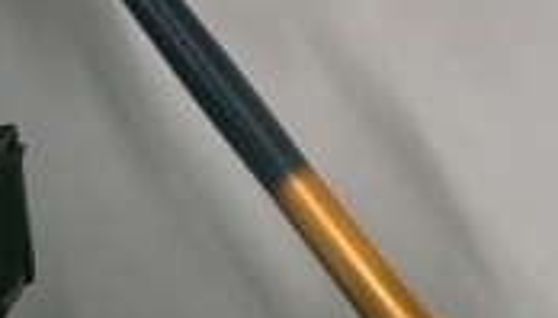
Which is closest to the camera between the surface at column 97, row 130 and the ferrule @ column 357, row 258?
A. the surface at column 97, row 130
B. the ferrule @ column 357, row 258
B.
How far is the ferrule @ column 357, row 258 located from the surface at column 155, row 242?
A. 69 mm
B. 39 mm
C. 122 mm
A.
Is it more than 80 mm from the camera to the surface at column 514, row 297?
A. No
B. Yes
B.
